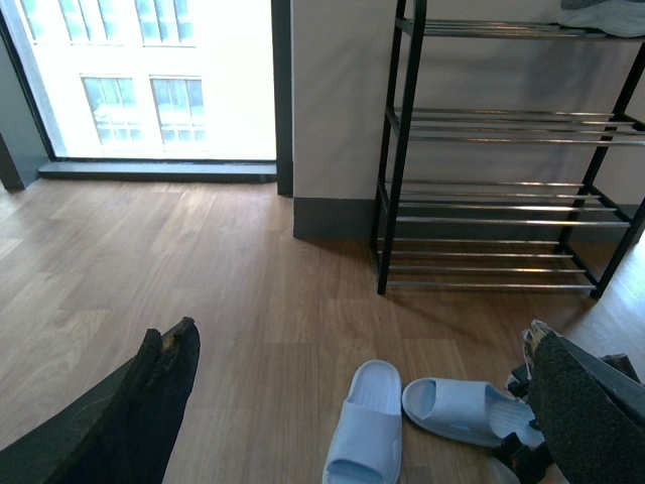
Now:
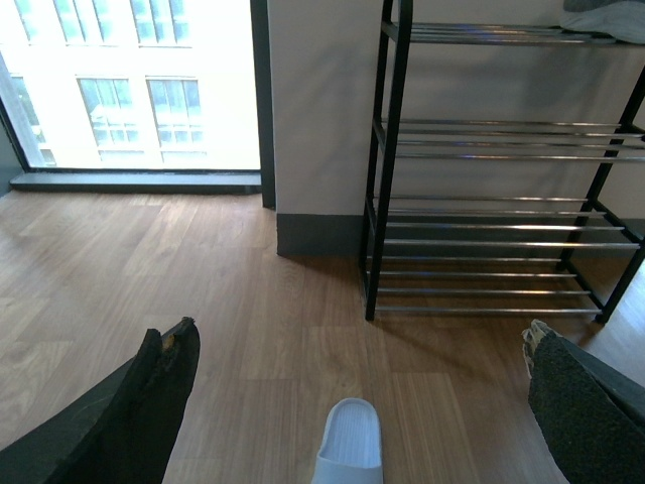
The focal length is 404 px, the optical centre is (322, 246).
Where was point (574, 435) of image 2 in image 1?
on the gripper
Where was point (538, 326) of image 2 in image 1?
on the gripper
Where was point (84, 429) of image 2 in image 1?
on the gripper
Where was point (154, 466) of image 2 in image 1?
on the gripper
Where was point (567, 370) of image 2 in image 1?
on the gripper
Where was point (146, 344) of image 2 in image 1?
on the gripper
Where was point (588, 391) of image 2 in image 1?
on the gripper
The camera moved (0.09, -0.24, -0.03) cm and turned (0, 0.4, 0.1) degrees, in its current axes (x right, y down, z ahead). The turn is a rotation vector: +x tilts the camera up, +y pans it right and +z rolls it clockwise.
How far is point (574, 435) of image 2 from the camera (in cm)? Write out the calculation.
Match in image 1: it moves with the camera, so can't triangulate
Depth by eye ≈ 8.0 cm
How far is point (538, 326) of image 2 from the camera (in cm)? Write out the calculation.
Match in image 1: it moves with the camera, so can't triangulate
Depth by eye ≈ 9.5 cm
